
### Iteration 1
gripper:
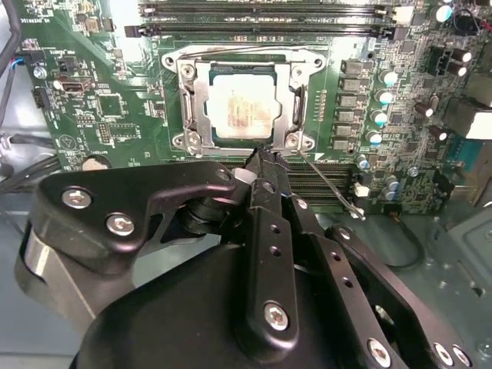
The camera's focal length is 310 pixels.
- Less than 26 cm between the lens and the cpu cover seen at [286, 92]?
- Yep

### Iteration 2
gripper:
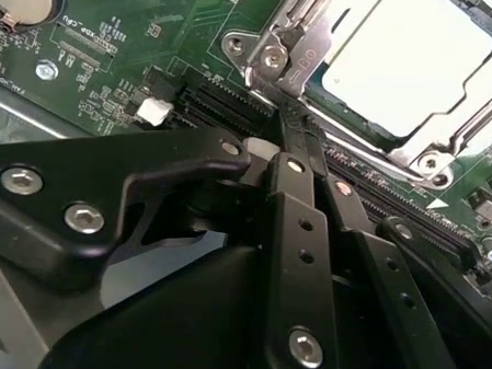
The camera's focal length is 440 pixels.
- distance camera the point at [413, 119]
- I'd say 14.5 cm.
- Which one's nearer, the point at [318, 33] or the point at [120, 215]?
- The nearer one is the point at [120, 215].
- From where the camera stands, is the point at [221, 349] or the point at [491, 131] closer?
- The point at [221, 349] is closest.

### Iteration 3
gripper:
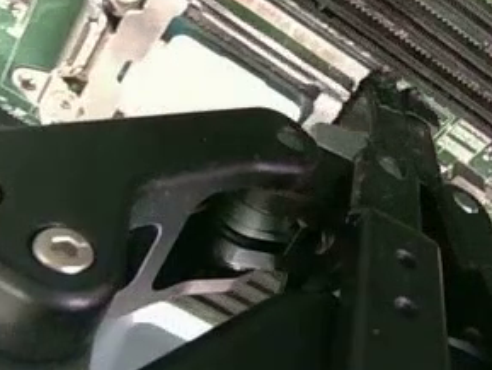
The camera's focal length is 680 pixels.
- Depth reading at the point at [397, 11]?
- 15.5 cm from the camera.
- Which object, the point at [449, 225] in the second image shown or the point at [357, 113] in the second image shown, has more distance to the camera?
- The point at [449, 225] in the second image shown sits farther back.
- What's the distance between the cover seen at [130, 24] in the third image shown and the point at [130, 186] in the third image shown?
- Roughly 9.5 cm.
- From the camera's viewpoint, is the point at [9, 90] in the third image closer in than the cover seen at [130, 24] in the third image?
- Nope
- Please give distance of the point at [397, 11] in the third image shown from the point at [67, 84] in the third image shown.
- approx 9.3 cm
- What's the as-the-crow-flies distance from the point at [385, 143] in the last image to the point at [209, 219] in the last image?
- My estimate is 3.8 cm.
